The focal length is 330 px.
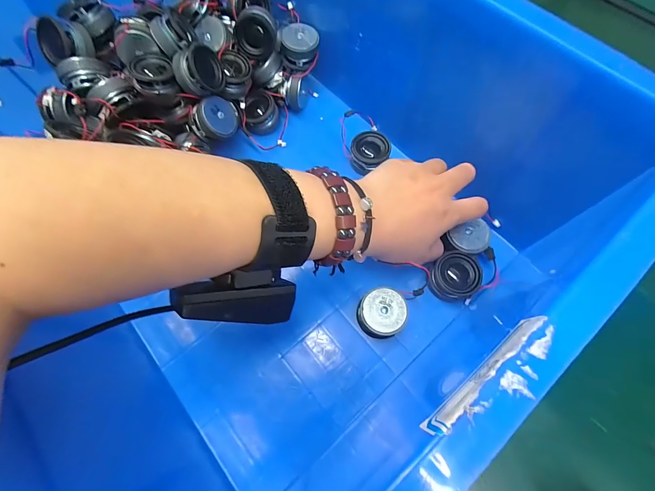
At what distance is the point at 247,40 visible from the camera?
1.055 feet

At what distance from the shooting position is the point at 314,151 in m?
0.360

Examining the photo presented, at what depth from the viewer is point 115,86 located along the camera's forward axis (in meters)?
0.276

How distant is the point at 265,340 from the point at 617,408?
11.40 inches

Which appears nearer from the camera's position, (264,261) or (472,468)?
(472,468)

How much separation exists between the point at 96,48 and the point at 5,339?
0.297 metres

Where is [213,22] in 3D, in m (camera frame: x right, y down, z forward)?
(-0.112, -0.219, 0.321)

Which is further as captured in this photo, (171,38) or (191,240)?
(171,38)

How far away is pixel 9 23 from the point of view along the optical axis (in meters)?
0.283

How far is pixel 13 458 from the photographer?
114 mm

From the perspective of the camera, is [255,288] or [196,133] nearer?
[255,288]

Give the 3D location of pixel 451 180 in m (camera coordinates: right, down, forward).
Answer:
(0.098, -0.052, 0.259)

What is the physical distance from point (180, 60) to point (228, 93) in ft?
0.178

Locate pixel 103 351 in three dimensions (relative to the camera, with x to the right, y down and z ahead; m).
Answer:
(-0.150, 0.071, 0.219)

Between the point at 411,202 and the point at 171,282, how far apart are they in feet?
0.542

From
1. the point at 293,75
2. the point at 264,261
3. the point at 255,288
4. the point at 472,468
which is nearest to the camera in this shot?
the point at 472,468

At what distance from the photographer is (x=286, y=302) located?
212 mm

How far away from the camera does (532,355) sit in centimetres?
12.0

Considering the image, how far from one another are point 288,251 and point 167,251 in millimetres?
59

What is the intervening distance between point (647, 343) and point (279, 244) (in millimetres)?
333

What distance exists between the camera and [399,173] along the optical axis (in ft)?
0.794

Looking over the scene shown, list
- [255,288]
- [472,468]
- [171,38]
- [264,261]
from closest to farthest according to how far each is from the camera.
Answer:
1. [472,468]
2. [264,261]
3. [255,288]
4. [171,38]

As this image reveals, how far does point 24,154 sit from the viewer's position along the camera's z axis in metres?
0.111
